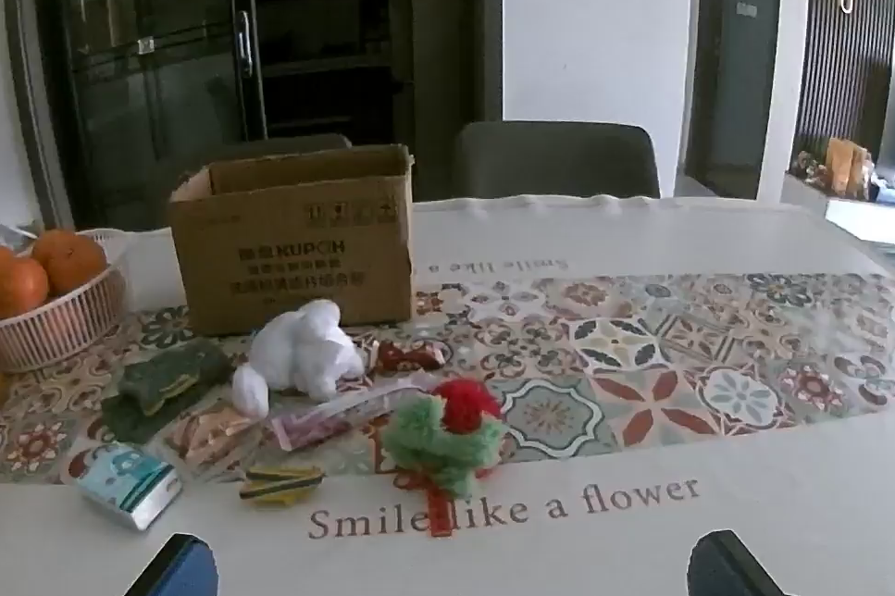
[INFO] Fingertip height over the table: 189 mm
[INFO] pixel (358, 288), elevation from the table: 44 mm
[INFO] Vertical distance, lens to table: 294 mm
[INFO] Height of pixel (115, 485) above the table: 28 mm
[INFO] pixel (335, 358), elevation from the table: 41 mm
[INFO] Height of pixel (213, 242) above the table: 107 mm
